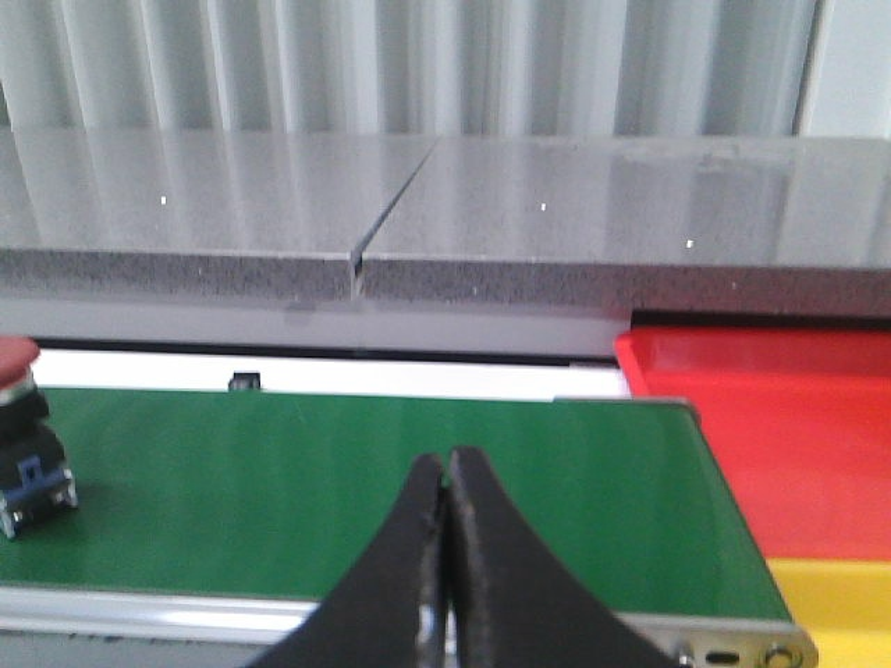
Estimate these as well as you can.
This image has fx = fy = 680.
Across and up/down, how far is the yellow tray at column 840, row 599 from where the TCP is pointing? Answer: 7.1 inches to the right; 6.4 inches down
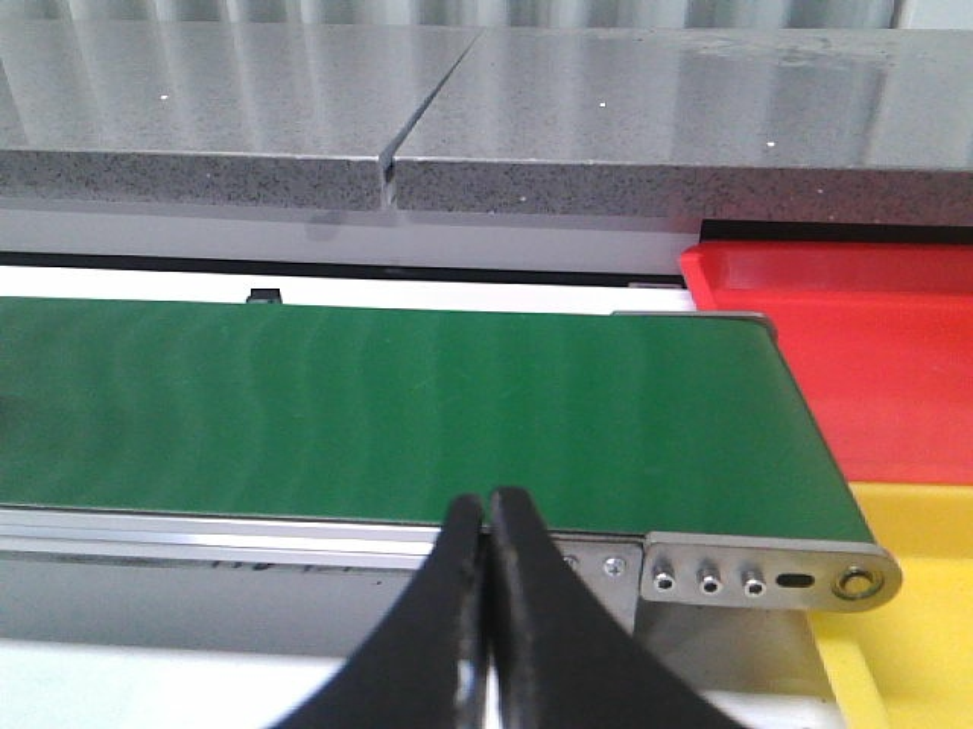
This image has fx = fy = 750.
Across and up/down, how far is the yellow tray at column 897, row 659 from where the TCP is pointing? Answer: 6.0 inches to the right; 5.4 inches down
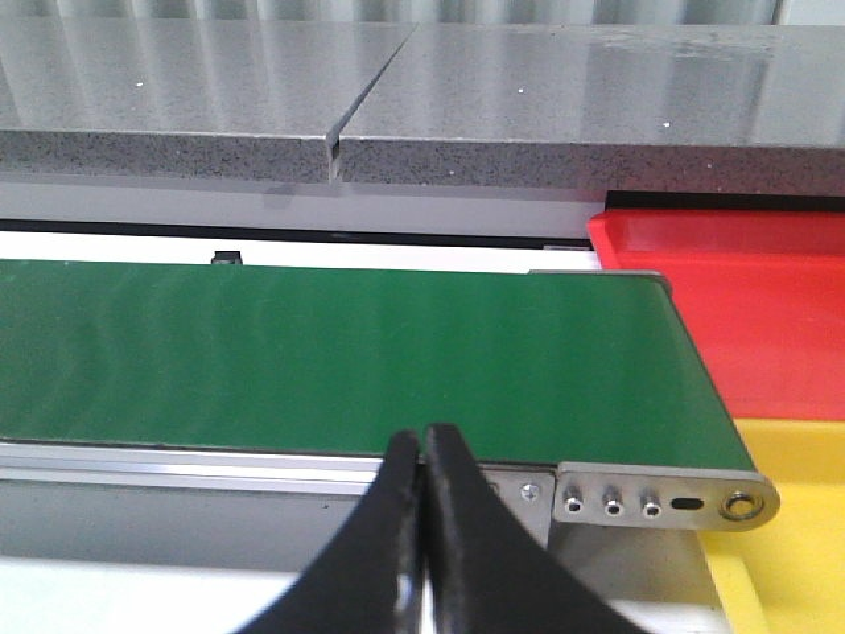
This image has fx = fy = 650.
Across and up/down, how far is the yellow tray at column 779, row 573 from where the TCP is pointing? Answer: 6.0 inches to the right; 5.4 inches down
